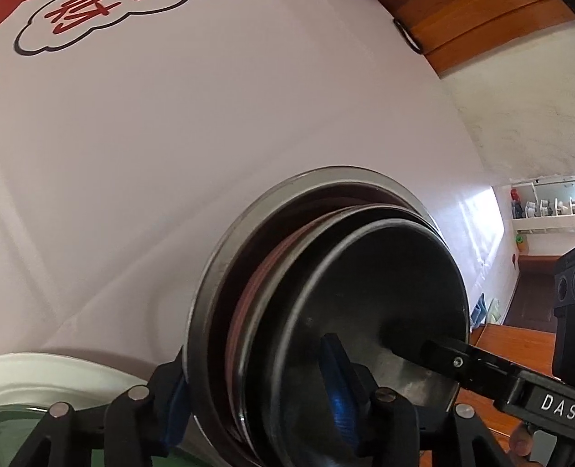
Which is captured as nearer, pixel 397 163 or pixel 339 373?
pixel 339 373

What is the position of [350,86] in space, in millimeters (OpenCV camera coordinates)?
(49, -110, 186)

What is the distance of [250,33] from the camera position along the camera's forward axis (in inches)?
6.14

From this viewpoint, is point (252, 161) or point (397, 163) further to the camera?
point (397, 163)

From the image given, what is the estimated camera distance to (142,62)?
125mm

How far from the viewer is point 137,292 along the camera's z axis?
116mm

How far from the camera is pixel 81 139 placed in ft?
0.357

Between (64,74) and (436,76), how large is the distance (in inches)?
13.52

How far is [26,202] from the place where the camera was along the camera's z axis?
0.094 m

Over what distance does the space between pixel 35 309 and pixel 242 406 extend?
112 mm

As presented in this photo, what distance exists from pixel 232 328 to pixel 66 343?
3.68 inches

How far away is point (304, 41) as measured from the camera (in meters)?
0.174

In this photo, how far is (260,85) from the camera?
0.506ft

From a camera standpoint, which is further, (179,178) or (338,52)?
(338,52)

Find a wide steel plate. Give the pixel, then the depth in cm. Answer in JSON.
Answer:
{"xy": [216, 280], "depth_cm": 8.3}

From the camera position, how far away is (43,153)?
0.324 ft

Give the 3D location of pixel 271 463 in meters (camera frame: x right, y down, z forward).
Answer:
(-0.004, 0.078, 0.072)

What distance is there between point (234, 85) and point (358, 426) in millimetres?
172

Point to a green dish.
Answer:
(9, 439)
